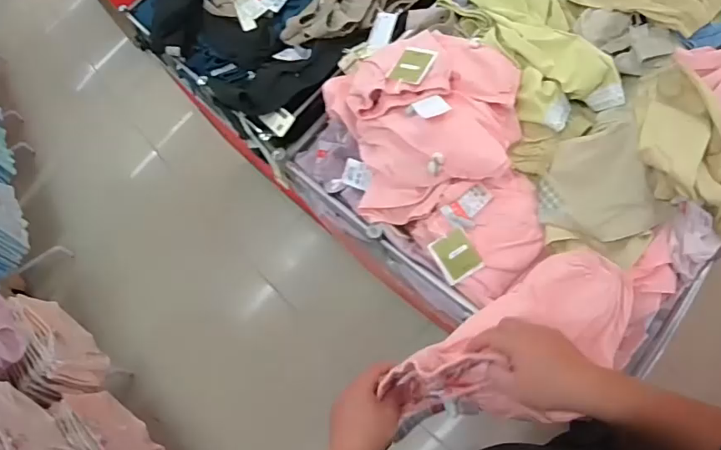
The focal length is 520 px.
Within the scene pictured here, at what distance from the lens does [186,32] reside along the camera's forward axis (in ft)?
3.476

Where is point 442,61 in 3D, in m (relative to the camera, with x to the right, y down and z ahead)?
(0.133, -0.270, 0.811)

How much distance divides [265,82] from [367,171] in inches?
11.26

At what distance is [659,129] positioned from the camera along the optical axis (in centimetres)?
70.7

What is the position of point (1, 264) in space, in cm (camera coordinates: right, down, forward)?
(-135.5, 20.4, 158.3)

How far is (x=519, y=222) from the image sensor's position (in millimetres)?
804

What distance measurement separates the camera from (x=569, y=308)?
696 mm

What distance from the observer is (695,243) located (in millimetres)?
672

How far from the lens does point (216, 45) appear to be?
3.544 feet

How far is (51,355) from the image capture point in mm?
1290

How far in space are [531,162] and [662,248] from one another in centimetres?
26.9

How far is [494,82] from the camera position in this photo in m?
0.824

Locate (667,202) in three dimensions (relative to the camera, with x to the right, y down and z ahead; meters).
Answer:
(0.499, -0.024, 0.736)

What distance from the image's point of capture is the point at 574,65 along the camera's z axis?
0.829 metres
